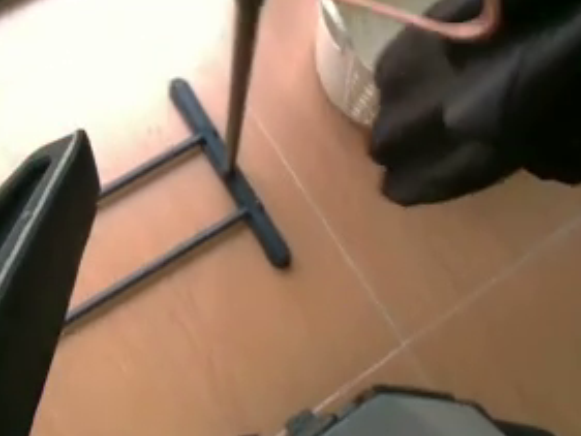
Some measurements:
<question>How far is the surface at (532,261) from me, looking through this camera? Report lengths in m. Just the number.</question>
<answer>1.354</answer>
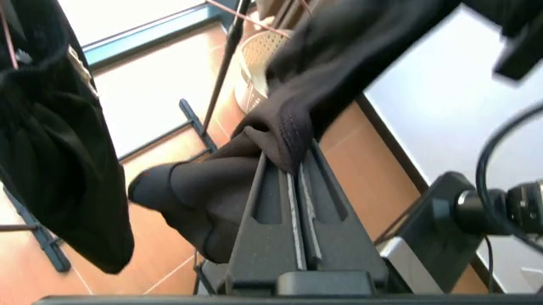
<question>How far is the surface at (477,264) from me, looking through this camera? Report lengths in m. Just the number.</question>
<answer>1.643</answer>
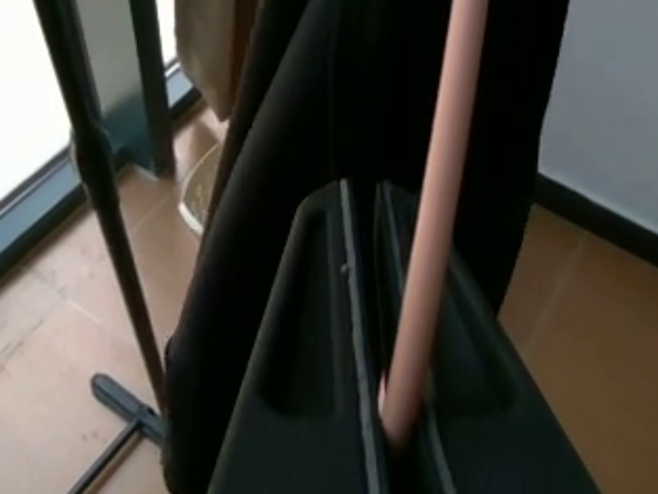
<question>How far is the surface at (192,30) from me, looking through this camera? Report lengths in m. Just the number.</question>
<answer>1.479</answer>
